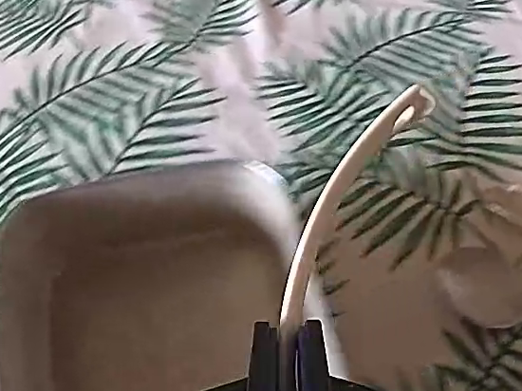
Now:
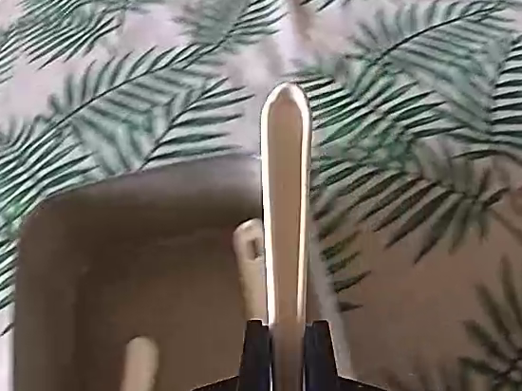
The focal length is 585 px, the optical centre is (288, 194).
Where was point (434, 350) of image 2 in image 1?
[411, 358]
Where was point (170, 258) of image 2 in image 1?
[147, 263]
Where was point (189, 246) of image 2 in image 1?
[166, 251]
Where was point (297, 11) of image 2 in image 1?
[268, 13]
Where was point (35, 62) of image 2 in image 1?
out of view
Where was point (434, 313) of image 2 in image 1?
[411, 321]
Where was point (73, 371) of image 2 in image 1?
[50, 379]
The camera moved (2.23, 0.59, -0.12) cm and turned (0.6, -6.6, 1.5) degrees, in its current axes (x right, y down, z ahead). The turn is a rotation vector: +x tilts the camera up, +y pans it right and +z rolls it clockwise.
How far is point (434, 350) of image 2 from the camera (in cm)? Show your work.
Same point in image 1: (411, 358)
Lens distortion: too large to triangulate
Estimated depth ~ 24.2 cm
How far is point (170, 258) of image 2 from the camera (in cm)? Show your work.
Same point in image 1: (147, 263)
Lens distortion: small
With the camera's turn undone = (147, 263) rotated by (-0.6, 6.6, -1.5) degrees = (218, 270)
Parallax in x = 218 - 170 = 48 px
Pixels from centre = 218 - 288 = -70 px
Depth = (focal length * move right - pixels from centre * move ahead) / parallax = (585 * 2.23 - (-70) * (-0.12)) / 48 = (1304.55 - 8.4) / 48 = 1296.15 / 48 = 27.0 cm
